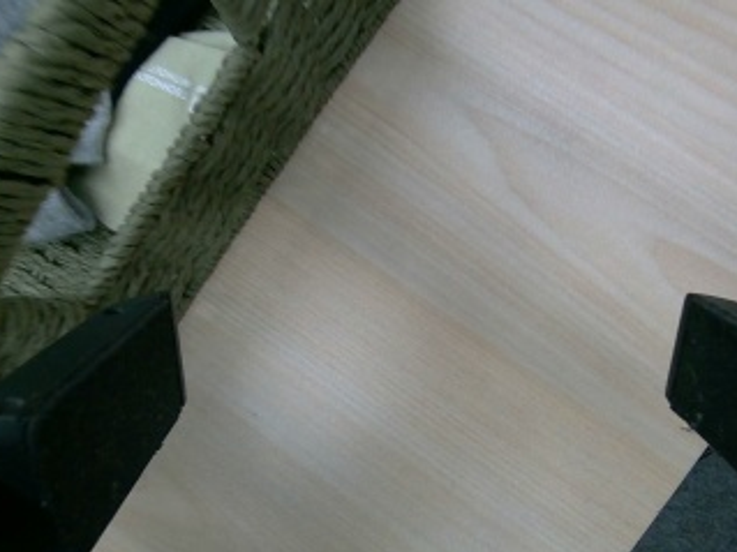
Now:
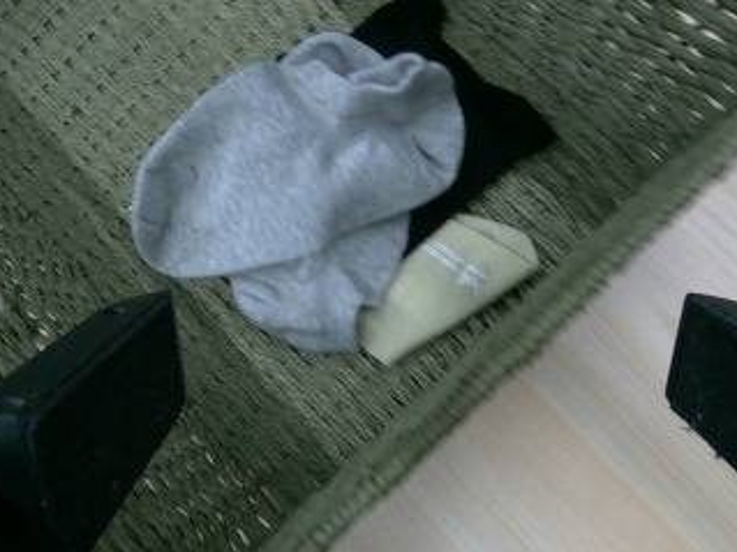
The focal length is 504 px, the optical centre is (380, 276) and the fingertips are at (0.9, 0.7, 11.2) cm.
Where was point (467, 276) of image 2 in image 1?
[198, 99]
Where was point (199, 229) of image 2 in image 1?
out of view
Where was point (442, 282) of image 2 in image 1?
[171, 116]
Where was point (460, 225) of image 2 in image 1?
[183, 40]
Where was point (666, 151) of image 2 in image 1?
out of view
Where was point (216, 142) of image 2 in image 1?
out of view
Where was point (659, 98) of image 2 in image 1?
out of view
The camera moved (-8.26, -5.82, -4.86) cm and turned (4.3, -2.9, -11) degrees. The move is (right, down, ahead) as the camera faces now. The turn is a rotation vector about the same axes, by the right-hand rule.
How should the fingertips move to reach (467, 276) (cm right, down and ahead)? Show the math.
In image 1: (198, 99)
Lens distortion: small
With the camera's turn undone = (198, 99) rotated by (-4.3, 2.9, 11) degrees = (262, 115)
Parallax in x = 262 - 467 = -205 px
Pixels from centre = 262 - 380 = -118 px
Depth = (focal length * move right - pixels from centre * move ahead) / parallax = (504 * (-8.26) - (-118) * (-4.86)) / (-205) = (-4163.04 - 573.48) / (-205) = -4736.52 / (-205) = 23.1 cm
Right of the camera = (x - centre x) * depth / focal length = (467 - 380) * 23.1 / 504 = 4.0 cm
Down from the camera = (y - centre y) * depth / focal length = (276 - 276) * 23.1 / 504 = 0.0 cm
From the fingertips = (right, down, depth) - fingertips = (4.0, 0.0, 23.1) - (0.9, 0.7, 11.2) = (3.1, -0.7, 11.9) cm
Would closing now pinch that exact spot? no
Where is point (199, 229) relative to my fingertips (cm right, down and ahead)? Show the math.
In image 1: out of view, so can't triangulate
Depth by eye: about 22.4 cm
Right of the camera = (x - centre x) * depth / focal length = (199 - 380) * 22.4 / 504 = -8.0 cm
Down from the camera = (y - centre y) * depth / focal length = (229 - 276) * 22.4 / 504 = -2.1 cm
From the fingertips = (right, down, depth) - fingertips = (-8.0, -2.1, 22.4) - (0.9, 0.7, 11.2) = (-8.9, -2.8, 11.2) cm
Would closing now pinch that exact spot? no
